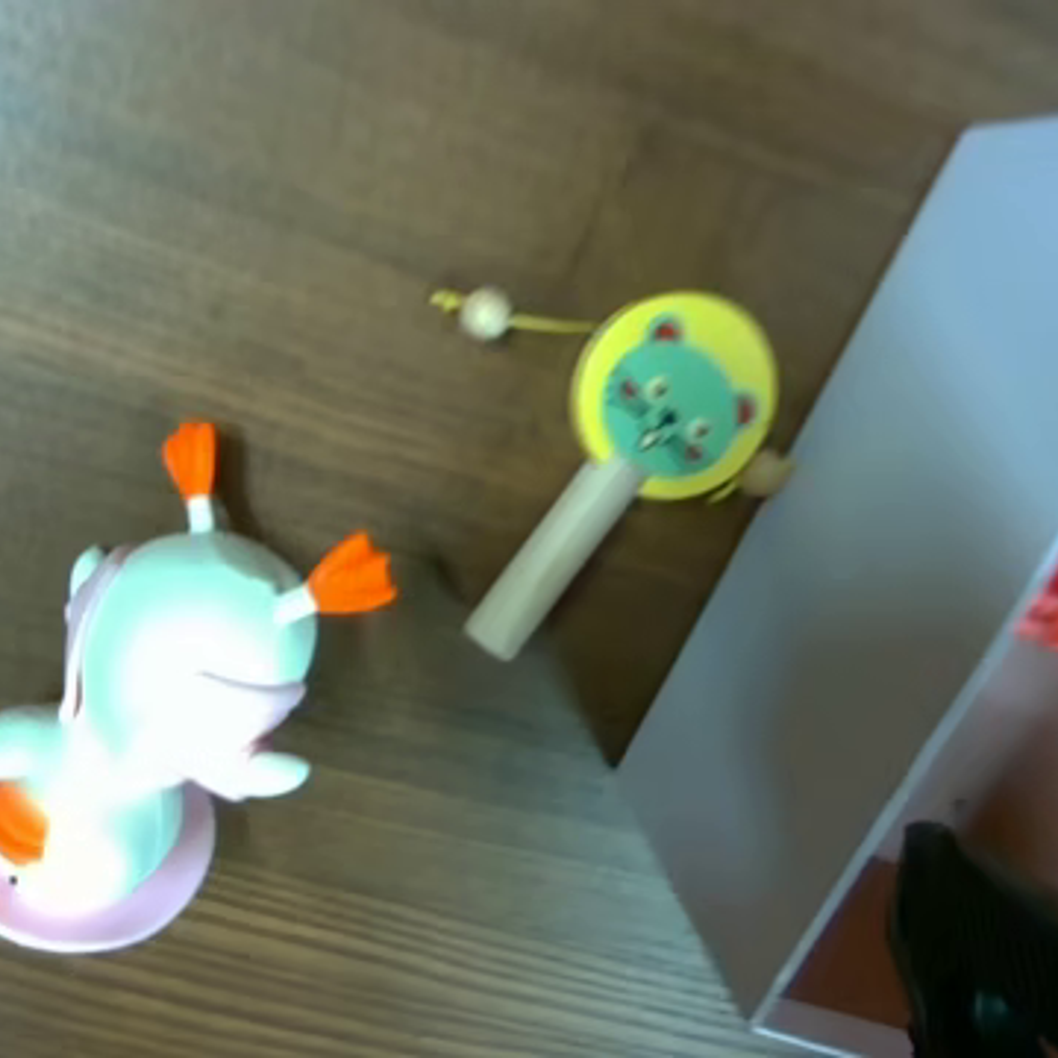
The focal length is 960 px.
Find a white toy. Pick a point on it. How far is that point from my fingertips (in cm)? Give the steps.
Where the fingertips would meet: pixel (430, 869), depth ≈ 9.5 cm
White toy: pixel (192, 606), depth ≈ 19.9 cm
Forward = object depth - fingertip depth = 19.9 - 9.5 = 10.4 cm
Right of the fingertips ≈ -5.1 cm
Down from the fingertips ≈ -1.8 cm
Distance = √(forward² + right² + down²) = √(10.4² + (-5.1)² + (-1.8)²) = 11.7 cm
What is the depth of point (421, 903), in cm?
28.2
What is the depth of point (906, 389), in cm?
21.1
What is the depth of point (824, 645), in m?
0.208
